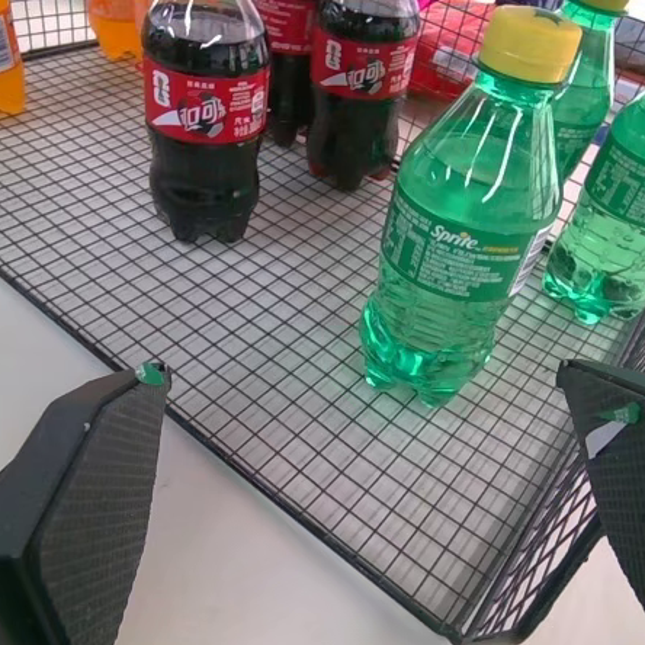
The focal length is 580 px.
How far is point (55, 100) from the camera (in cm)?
42.2
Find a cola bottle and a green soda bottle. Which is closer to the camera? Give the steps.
Cola bottle: pixel (202, 109), depth ≈ 27.3 cm
Green soda bottle: pixel (474, 204), depth ≈ 20.1 cm
Compare the depths: 20.1 < 27.3
Answer: green soda bottle
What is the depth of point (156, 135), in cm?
28.8
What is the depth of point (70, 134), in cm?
39.3
